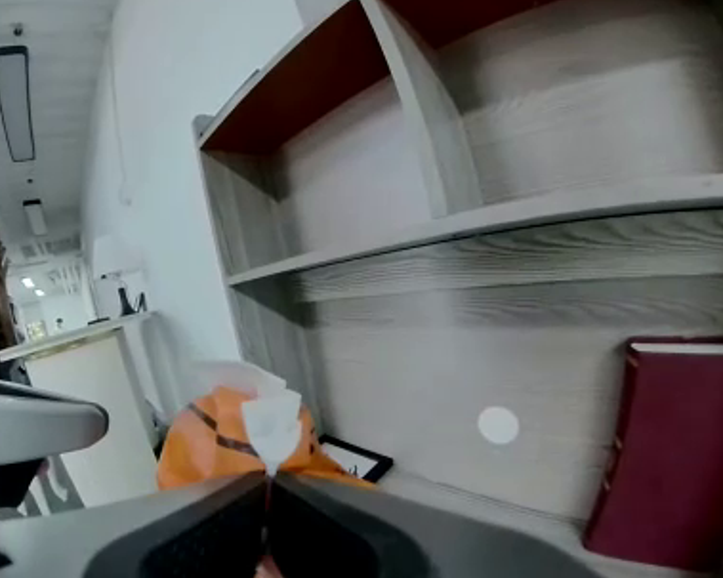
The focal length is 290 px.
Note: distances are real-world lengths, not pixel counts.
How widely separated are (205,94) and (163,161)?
337 millimetres

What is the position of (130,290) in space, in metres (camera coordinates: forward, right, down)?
(1.276, -1.264, -0.032)

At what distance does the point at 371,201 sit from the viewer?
0.387 metres

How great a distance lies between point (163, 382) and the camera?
124.1cm

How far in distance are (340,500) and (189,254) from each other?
2.750 ft

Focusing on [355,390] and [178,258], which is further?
[178,258]

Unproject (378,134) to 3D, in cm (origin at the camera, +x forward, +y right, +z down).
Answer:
(36.3, 2.8, -19.6)

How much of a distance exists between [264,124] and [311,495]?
0.441 meters

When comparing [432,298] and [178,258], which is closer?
[432,298]

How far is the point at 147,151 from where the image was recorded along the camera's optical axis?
818 mm

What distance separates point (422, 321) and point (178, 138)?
2.610ft

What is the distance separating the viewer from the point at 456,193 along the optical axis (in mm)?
231

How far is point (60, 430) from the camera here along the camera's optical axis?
8.4 centimetres

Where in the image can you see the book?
(681, 445)

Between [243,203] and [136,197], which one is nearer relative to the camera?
[243,203]

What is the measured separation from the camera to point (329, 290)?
443 millimetres

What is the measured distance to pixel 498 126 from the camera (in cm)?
28.6

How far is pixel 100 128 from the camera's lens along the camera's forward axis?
1314 millimetres
